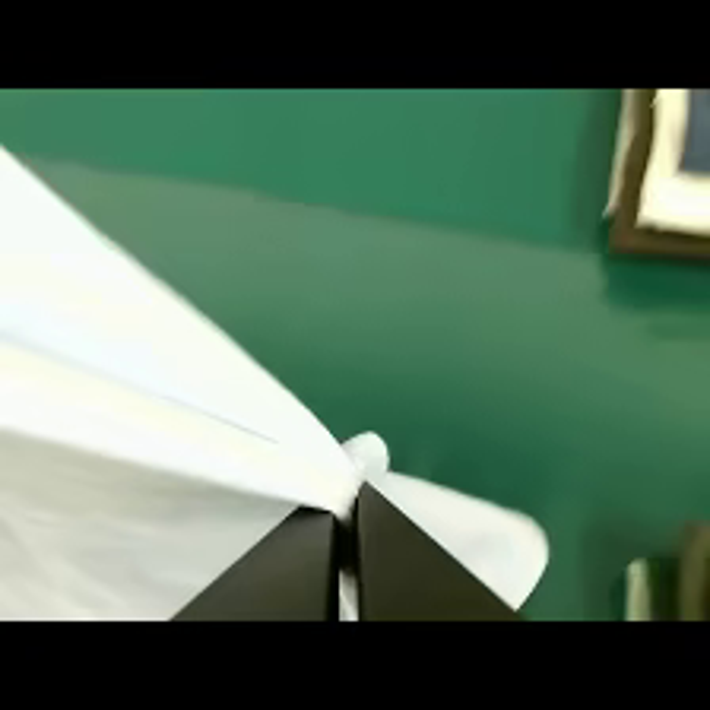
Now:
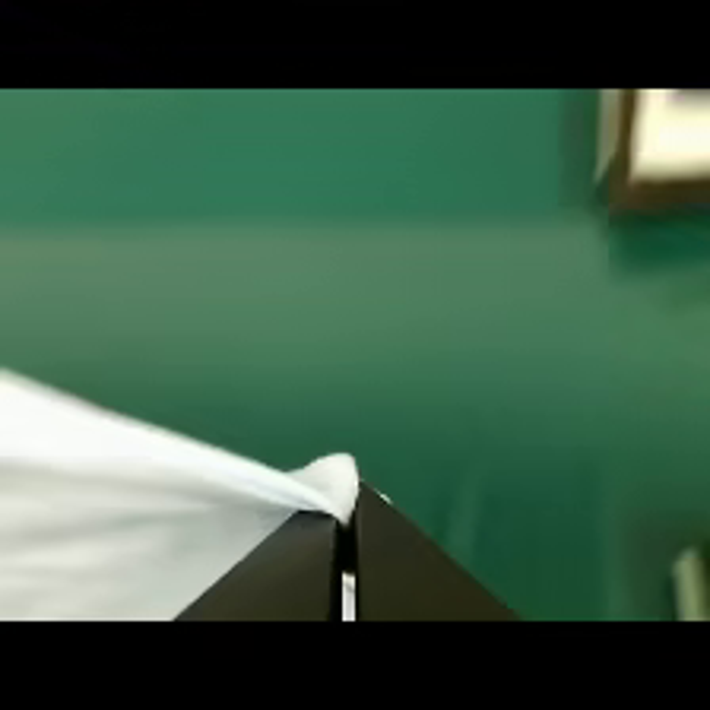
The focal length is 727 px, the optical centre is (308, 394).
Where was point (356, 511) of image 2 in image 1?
on the gripper
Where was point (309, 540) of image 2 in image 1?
on the gripper
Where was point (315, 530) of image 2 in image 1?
on the gripper
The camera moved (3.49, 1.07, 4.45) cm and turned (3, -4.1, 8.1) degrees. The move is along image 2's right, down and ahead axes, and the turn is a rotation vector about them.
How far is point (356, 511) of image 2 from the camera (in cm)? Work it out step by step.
Match in image 1: it moves with the camera, so can't triangulate
Depth by eye ~ 15.0 cm
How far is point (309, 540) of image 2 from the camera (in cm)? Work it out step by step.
Match in image 1: it moves with the camera, so can't triangulate
Depth by eye ~ 13.2 cm
